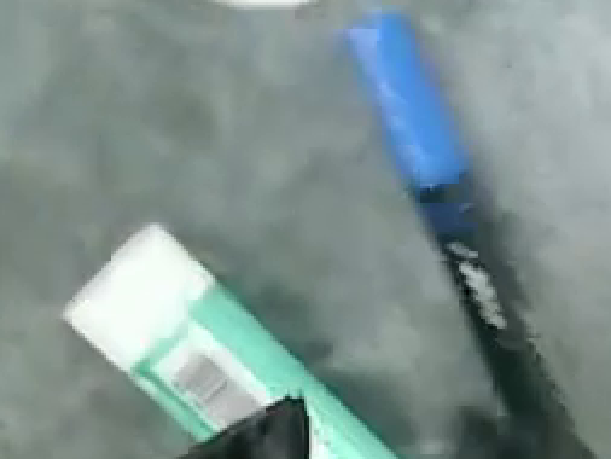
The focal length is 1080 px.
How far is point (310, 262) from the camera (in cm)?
17.7
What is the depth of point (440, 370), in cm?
18.3
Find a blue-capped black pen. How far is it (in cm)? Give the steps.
Location: (399, 80)
Opposite edges: (370, 15), (549, 435)
Span in the image = √((549 - 370)² + (435 - 15)²) = 457 px
Physical span ≈ 7.3 cm
Distance from the camera = focal length · physical span / span in the image = 1080 · 7.3 / 457 = 17.3 cm
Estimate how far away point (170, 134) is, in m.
0.172
